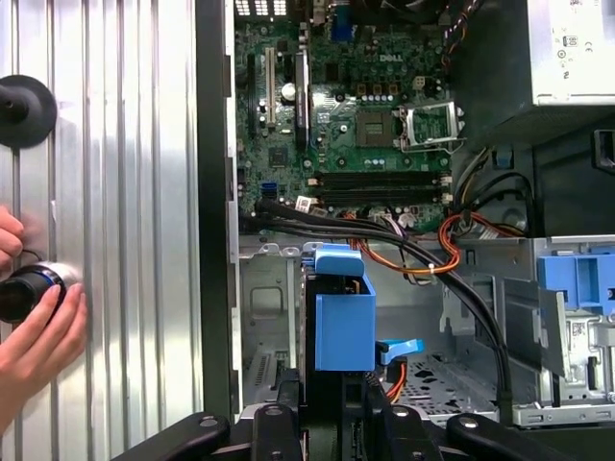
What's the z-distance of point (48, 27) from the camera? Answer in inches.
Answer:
It's roughly 17 in from the lens.
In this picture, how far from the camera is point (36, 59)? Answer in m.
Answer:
Approximately 0.43 m.
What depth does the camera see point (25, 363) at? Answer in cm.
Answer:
Estimated at 37 cm.
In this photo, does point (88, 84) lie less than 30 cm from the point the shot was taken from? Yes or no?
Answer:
No
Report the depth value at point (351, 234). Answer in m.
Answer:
0.36 m, roughly.
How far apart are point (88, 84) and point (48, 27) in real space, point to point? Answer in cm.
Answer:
Around 8 cm.
